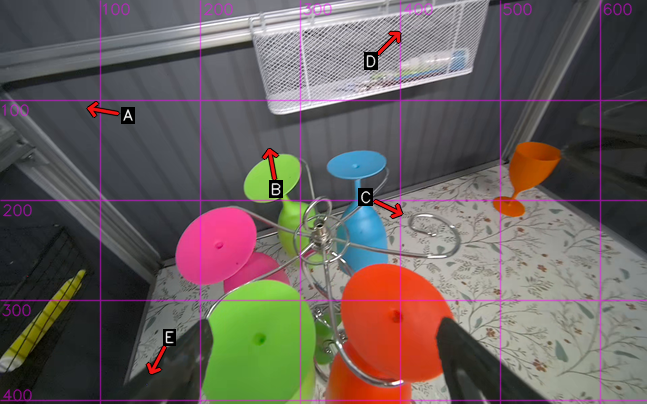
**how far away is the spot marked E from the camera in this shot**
around 2.6 inches

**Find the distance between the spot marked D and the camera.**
around 15.4 inches

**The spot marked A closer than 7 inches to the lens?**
no

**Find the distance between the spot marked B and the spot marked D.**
around 13.7 inches

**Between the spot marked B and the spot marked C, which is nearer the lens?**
the spot marked B

